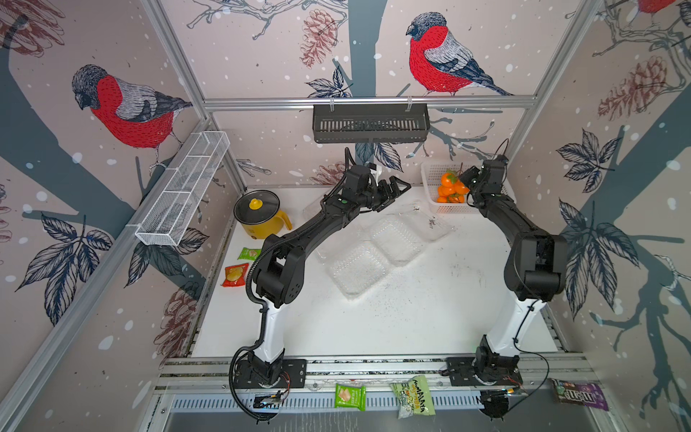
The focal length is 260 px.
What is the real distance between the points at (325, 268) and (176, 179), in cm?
54.2
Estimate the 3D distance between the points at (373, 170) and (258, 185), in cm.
68.2
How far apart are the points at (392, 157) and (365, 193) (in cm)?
47.8
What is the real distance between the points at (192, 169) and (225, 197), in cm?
30.0
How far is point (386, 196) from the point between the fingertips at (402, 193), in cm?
10.8
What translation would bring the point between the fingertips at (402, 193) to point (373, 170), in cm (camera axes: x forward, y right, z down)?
-2.5, -9.8, -7.1
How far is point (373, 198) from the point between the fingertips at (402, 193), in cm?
13.7
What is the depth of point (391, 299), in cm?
89.0
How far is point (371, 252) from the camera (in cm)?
99.9
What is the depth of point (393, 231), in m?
1.068
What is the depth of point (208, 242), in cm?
100.8
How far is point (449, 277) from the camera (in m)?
0.941
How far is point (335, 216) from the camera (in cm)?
64.9
